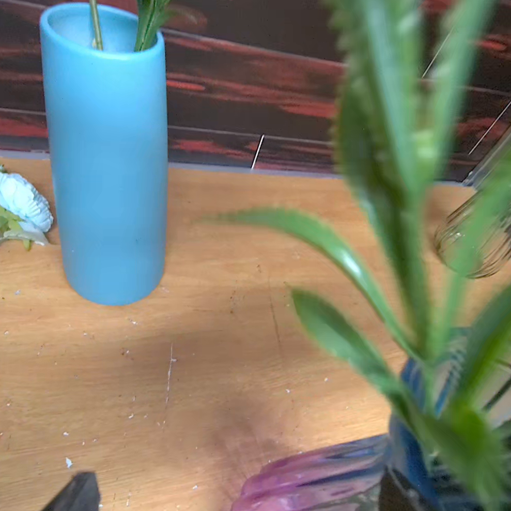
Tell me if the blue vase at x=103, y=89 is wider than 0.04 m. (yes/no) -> yes
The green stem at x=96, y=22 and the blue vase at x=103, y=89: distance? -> roughly 0.053 m
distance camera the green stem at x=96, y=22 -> Depth: 0.223 m.
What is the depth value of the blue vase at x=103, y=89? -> It's 0.206 m away.
